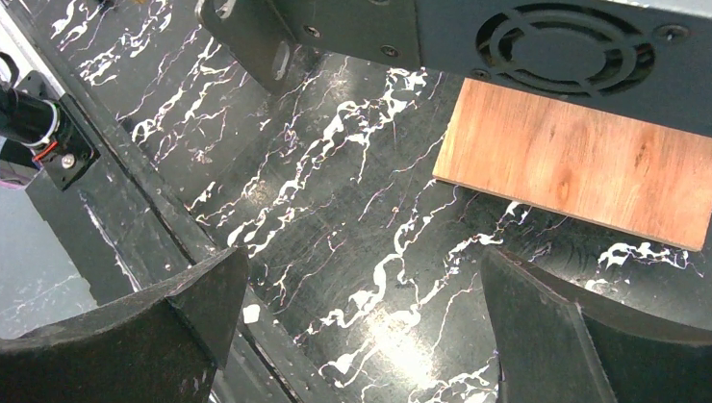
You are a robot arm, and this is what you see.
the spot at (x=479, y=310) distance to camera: 365 mm
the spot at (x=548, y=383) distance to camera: 93 mm
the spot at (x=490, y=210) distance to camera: 380 mm
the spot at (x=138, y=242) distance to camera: 497 mm
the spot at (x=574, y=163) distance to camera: 353 mm
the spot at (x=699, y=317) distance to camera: 315 mm
